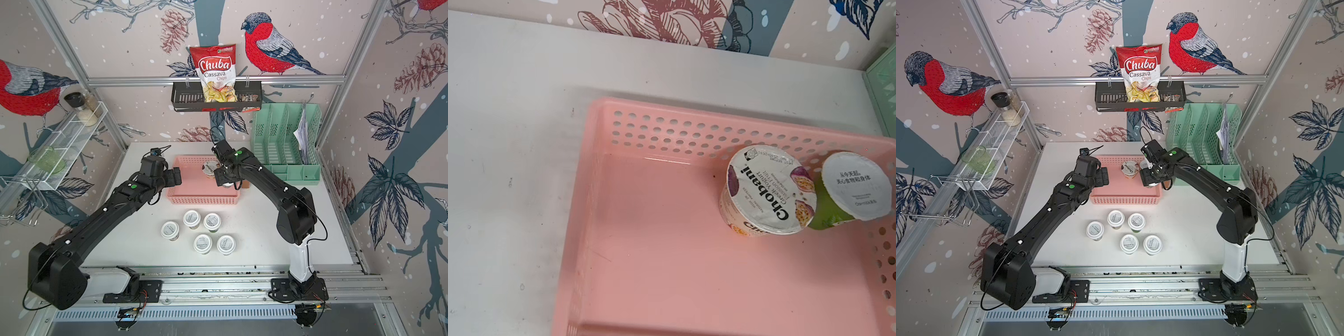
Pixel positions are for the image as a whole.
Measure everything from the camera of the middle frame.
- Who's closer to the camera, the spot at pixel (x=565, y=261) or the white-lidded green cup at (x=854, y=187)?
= spot at pixel (x=565, y=261)
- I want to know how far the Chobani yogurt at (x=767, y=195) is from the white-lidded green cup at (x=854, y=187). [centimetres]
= 8.8
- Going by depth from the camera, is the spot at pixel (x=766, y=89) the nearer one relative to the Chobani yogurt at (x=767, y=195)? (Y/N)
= N.
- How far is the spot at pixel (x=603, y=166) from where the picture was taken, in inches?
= 13.7
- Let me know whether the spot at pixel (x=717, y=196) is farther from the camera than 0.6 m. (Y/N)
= N.
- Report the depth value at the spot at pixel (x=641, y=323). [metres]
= 0.282
